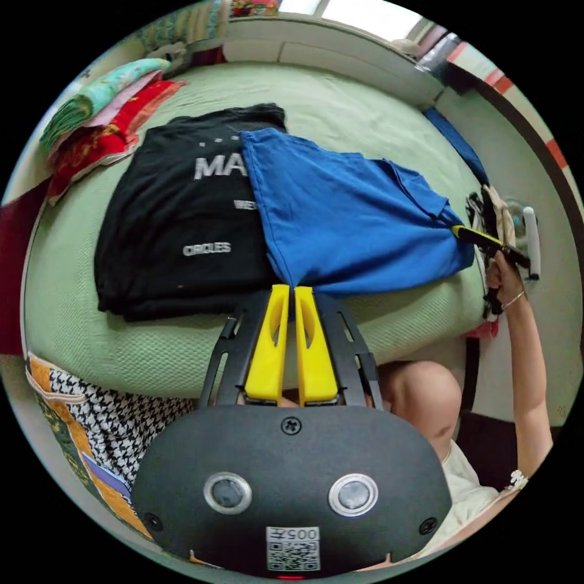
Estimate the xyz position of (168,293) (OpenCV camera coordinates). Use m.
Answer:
(-0.177, -0.004, 0.201)

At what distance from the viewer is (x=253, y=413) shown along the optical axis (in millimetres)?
50

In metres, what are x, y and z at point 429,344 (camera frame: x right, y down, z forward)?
(0.328, 0.116, 0.332)

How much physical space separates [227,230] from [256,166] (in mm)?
118

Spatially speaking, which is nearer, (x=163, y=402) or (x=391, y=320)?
(x=391, y=320)

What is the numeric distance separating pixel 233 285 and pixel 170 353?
15.2 centimetres

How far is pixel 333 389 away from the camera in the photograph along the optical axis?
0.065m

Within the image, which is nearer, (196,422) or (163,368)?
(196,422)

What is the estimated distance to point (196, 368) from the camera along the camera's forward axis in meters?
0.226

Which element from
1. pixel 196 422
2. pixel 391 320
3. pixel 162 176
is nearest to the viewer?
pixel 196 422

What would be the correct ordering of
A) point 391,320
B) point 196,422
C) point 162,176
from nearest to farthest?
point 196,422 < point 162,176 < point 391,320

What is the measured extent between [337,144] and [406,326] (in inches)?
17.74

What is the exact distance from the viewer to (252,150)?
21.6cm

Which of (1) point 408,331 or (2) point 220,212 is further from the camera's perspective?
(1) point 408,331

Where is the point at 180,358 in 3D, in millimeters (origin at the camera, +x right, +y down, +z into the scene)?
(-177, 95, 220)

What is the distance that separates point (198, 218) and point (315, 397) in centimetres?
25.2

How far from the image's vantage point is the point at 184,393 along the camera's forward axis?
0.237 m

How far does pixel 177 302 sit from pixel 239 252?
0.371 ft

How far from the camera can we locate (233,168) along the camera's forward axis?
0.693 feet

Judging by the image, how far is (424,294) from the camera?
0.300 metres

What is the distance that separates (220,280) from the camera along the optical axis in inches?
8.51

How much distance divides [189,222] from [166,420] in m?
0.617

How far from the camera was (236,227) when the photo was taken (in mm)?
223
